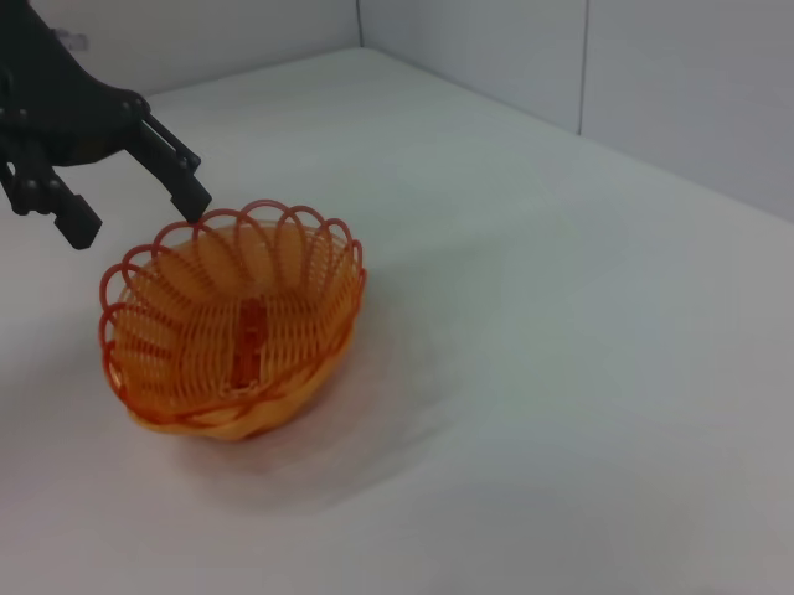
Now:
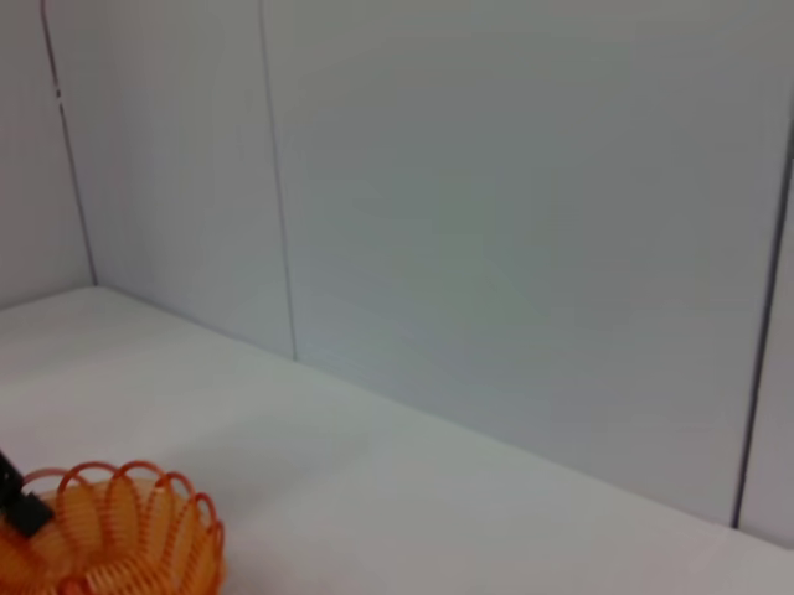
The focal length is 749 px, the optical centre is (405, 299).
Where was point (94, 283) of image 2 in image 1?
[361, 44]
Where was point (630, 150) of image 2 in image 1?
out of view
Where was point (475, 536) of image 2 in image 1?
out of view
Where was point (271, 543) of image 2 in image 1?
[564, 315]
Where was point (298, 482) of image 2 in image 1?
[588, 260]
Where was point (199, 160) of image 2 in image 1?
out of view
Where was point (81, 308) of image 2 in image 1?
[351, 69]
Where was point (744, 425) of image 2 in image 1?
out of view
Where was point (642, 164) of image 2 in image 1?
out of view
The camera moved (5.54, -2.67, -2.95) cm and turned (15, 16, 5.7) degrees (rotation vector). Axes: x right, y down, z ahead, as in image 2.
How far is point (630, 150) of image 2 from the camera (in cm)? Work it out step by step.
Same point in image 1: out of view, so can't triangulate
Estimated depth ≈ 43.2 cm
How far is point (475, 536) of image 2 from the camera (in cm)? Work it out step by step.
Same point in image 1: out of view, so can't triangulate
Estimated depth ≈ 44.1 cm
